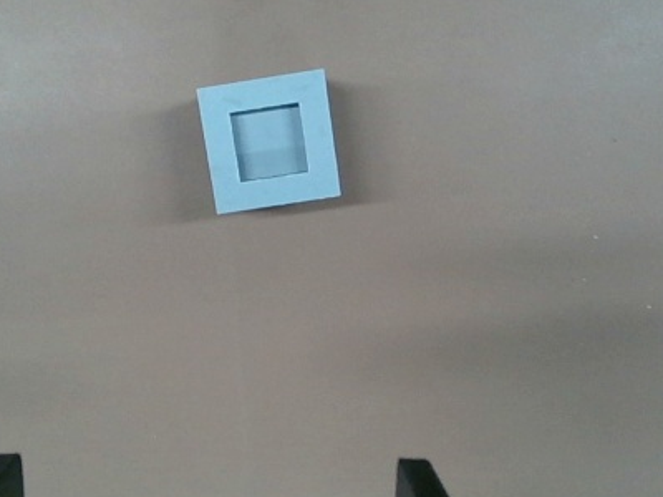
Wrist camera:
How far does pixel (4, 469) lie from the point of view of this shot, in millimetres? ~127 mm
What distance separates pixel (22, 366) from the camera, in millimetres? ~547 mm
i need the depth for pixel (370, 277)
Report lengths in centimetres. ~55.7 cm
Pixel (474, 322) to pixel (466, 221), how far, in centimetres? ~8.9 cm
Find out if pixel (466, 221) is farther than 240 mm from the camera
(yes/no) yes
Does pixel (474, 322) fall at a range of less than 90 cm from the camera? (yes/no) yes
